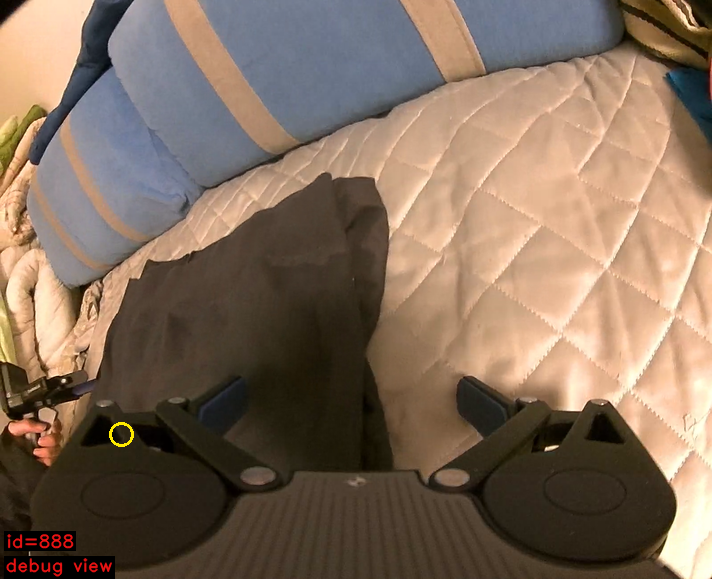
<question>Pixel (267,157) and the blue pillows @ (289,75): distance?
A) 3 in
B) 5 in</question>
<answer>B</answer>
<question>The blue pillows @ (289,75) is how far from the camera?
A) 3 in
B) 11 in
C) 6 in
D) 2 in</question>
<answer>B</answer>
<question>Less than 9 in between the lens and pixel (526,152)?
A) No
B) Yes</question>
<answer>B</answer>
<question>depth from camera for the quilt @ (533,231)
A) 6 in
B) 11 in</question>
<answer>A</answer>
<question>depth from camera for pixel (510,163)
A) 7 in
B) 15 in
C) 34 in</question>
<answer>A</answer>
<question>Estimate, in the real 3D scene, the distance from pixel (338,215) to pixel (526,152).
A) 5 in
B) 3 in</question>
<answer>A</answer>
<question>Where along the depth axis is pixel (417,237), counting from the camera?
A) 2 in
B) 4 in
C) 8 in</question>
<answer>C</answer>
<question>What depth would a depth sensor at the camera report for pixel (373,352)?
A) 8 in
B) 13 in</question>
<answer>A</answer>
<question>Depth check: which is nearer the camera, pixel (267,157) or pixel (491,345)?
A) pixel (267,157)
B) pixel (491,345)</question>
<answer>B</answer>
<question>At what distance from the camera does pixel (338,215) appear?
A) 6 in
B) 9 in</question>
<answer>B</answer>
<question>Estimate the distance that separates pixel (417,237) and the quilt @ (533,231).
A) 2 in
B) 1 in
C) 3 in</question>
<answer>C</answer>
